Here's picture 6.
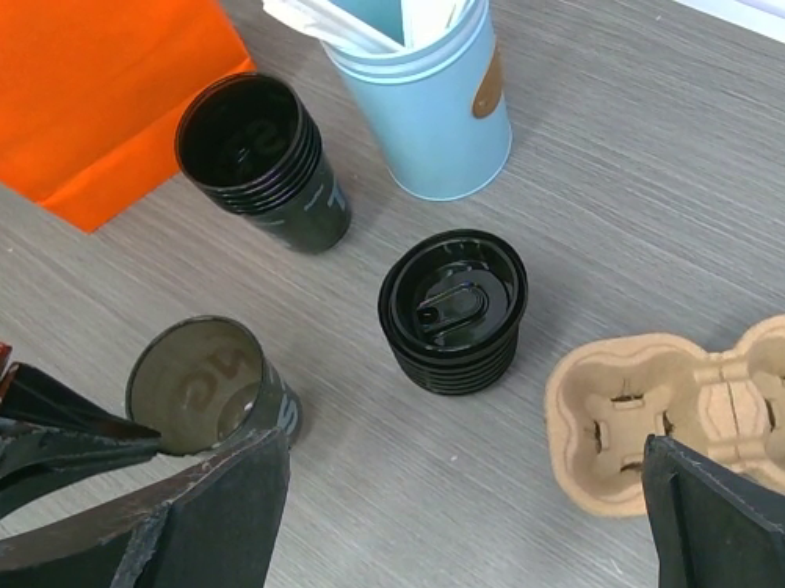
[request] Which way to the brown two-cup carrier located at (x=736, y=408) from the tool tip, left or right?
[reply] right
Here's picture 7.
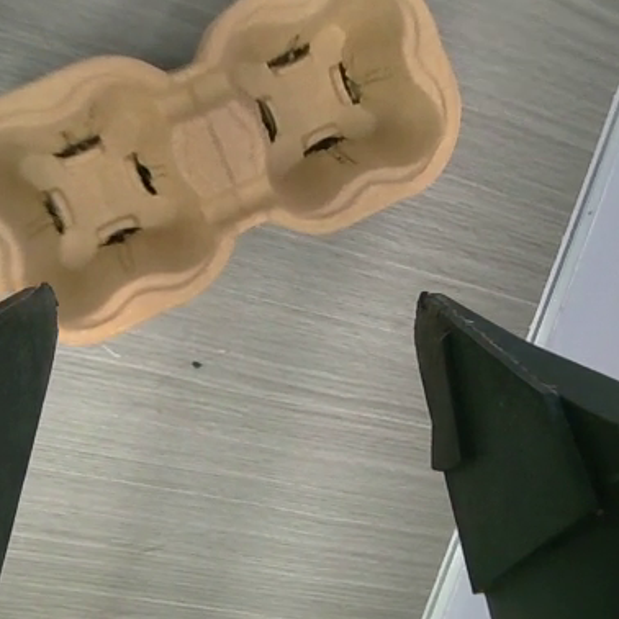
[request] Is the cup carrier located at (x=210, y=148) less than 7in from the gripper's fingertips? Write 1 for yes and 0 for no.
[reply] 1
